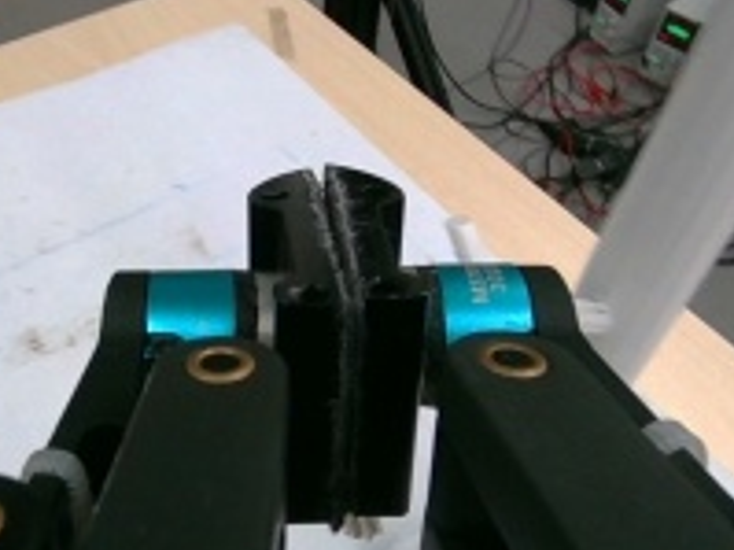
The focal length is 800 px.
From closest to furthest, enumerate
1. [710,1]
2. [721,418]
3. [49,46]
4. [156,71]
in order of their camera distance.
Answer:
1. [721,418]
2. [156,71]
3. [49,46]
4. [710,1]

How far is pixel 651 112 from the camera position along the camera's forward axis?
5.237 ft

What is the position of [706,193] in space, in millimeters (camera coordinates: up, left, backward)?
(14, -57, -147)

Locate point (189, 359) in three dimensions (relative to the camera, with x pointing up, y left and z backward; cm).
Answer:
(-0.8, 1.7, -7.5)

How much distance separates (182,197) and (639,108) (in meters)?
1.327

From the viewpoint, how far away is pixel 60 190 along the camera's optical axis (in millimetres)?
435

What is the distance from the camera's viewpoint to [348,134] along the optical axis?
0.487m

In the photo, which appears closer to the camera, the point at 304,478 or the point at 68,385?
the point at 304,478

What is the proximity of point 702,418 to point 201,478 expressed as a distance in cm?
37.6

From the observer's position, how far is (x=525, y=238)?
1.531 feet

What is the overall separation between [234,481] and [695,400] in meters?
0.380

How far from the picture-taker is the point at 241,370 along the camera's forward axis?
75 mm

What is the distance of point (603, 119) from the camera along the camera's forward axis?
1.593 meters

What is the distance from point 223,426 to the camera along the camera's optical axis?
6.7cm

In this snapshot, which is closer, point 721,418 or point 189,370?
point 189,370

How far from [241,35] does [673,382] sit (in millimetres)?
345

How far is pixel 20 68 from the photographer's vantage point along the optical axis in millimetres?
528

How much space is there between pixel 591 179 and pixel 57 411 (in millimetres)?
1285

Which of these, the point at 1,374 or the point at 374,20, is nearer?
the point at 1,374

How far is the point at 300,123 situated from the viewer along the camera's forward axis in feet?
1.609

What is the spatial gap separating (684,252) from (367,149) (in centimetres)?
33.7

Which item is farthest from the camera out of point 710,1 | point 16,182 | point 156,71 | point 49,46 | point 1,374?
point 710,1

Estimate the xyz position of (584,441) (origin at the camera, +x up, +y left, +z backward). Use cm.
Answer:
(-1.3, -1.7, -6.7)
